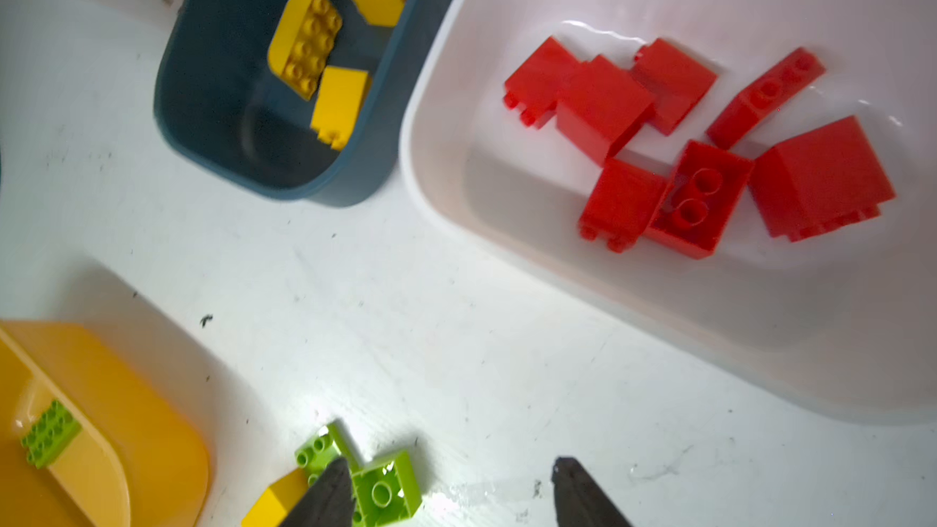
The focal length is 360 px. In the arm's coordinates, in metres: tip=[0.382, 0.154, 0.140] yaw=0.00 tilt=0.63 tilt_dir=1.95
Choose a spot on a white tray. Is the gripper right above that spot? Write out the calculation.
White tray: at (827, 316)
Going straight down, the gripper lands at: (500, 386)
Offset right in the image ≈ 0.166 m
Offset up in the image ≈ 0.041 m
Image right, in the arm's axes = (cos(yaw), sin(yaw)) = (cos(0.00), sin(0.00)) = (1.000, 0.000)
Image up, in the arm's axes = (-sin(yaw), cos(yaw)) = (0.000, 1.000)
Move = offset right × image right + offset up × image up = 0.166 × (1.000, 0.000) + 0.041 × (0.000, 1.000) = (0.166, 0.041) m
Target = tip + move = (0.382, 0.154) + (0.166, 0.041) = (0.548, 0.195) m
Length of the move = √(0.166² + 0.041²) = 0.171 m
Lined up (within 0.02 m)? 0.171 ≥ 0.02, so no
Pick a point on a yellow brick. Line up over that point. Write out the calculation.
Yellow brick: at (344, 83)
Going straight down, the gripper lands at: (500, 386)
Offset right in the image ≈ -0.097 m
Offset up in the image ≈ 0.183 m
Image right, in the arm's axes = (cos(yaw), sin(yaw)) = (cos(0.00), sin(0.00)) = (1.000, 0.000)
Image up, in the arm's axes = (-sin(yaw), cos(yaw)) = (0.000, 1.000)
Move = offset right × image right + offset up × image up = -0.097 × (1.000, 0.000) + 0.183 × (0.000, 1.000) = (-0.097, 0.183) m
Target = tip + move = (0.382, 0.154) + (-0.097, 0.183) = (0.285, 0.337) m
Length of the move = √((-0.097)² + 0.183²) = 0.207 m
Lined up before the move (within 0.02 m)? 0.207 ≥ 0.02, so no
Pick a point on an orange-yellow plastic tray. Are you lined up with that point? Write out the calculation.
Orange-yellow plastic tray: at (85, 525)
Going straight down, the gripper lands at: (500, 386)
Offset right in the image ≈ -0.349 m
Offset up in the image ≈ -0.125 m
Image right, in the arm's axes = (cos(yaw), sin(yaw)) = (cos(0.00), sin(0.00)) = (1.000, 0.000)
Image up, in the arm's axes = (-sin(yaw), cos(yaw)) = (0.000, 1.000)
Move = offset right × image right + offset up × image up = -0.349 × (1.000, 0.000) + (-0.125) × (0.000, 1.000) = (-0.349, -0.125) m
Target = tip + move = (0.382, 0.154) + (-0.349, -0.125) = (0.033, 0.029) m
Length of the move = √((-0.349)² + (-0.125)²) = 0.371 m
Lined up (within 0.02 m)? 0.371 ≥ 0.02, so no
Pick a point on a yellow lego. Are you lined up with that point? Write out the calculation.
Yellow lego: at (308, 27)
Going straight down, the gripper lands at: (500, 386)
Offset right in the image ≈ -0.129 m
Offset up in the image ≈ 0.229 m
Image right, in the arm's axes = (cos(yaw), sin(yaw)) = (cos(0.00), sin(0.00)) = (1.000, 0.000)
Image up, in the arm's axes = (-sin(yaw), cos(yaw)) = (0.000, 1.000)
Move = offset right × image right + offset up × image up = -0.129 × (1.000, 0.000) + 0.229 × (0.000, 1.000) = (-0.129, 0.229) m
Target = tip + move = (0.382, 0.154) + (-0.129, 0.229) = (0.253, 0.383) m
Length of the move = √((-0.129)² + 0.229²) = 0.263 m
Lined up (within 0.02 m)? 0.263 ≥ 0.02, so no
